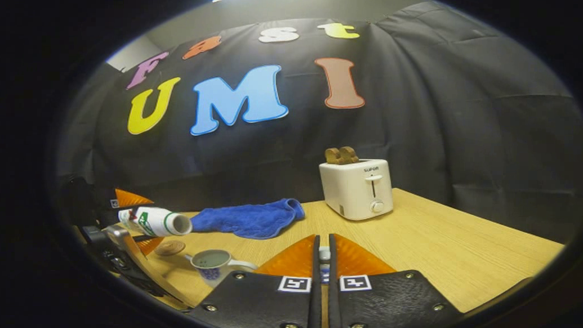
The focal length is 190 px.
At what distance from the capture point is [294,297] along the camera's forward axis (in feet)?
0.180

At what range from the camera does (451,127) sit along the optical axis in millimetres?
393

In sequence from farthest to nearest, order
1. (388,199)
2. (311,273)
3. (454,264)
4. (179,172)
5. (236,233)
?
(179,172), (236,233), (388,199), (454,264), (311,273)

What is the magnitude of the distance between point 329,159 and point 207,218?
42.0 centimetres

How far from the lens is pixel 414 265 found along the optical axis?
6.47 inches

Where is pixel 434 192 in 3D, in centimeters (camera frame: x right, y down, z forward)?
(47.5, 9.3, 47.8)

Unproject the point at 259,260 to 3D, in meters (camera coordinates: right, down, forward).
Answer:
(-0.059, 0.187, 0.280)

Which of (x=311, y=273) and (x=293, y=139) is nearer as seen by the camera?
(x=311, y=273)

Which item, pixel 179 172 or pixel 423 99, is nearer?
pixel 423 99

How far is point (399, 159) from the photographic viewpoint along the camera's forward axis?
0.590m

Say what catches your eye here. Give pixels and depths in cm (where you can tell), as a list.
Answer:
- light wooden table (458,256)
- round brown coaster (170,247): 33.9 cm
- black cloth wall (458,132): 37.2 cm

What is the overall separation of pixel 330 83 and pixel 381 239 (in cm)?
58.0

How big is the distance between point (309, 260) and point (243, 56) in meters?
0.798

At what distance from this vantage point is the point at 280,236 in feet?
1.252

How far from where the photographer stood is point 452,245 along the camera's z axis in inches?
6.70

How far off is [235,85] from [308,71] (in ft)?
0.886

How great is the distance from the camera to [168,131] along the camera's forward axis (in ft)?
2.073

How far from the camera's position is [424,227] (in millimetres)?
260
